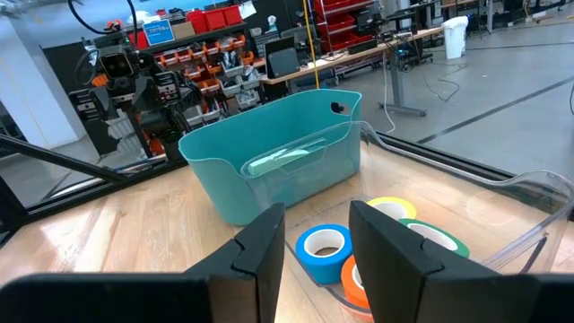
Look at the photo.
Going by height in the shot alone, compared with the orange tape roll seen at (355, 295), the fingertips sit higher.
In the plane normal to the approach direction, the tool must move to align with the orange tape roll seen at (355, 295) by 4.6 cm right and 13.4 cm down.
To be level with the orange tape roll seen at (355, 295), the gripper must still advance 9.3 cm.
